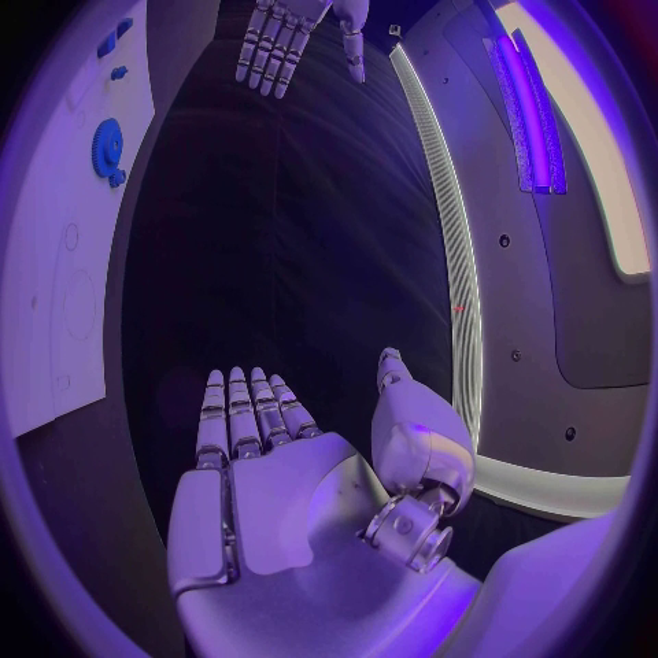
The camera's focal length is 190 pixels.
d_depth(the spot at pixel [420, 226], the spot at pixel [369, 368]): 333 millimetres
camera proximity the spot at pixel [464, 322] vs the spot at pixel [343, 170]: the spot at pixel [343, 170]
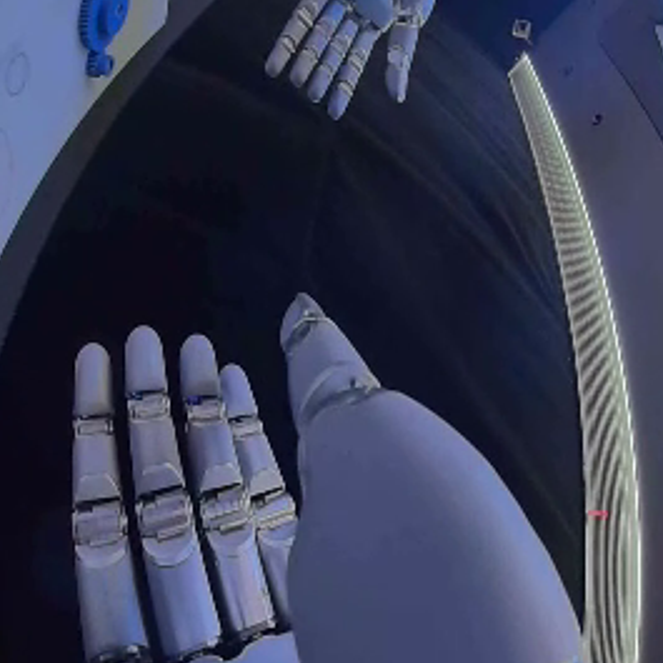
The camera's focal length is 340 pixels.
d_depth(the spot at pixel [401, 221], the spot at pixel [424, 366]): 167 millimetres
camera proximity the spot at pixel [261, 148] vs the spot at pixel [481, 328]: the spot at pixel [261, 148]
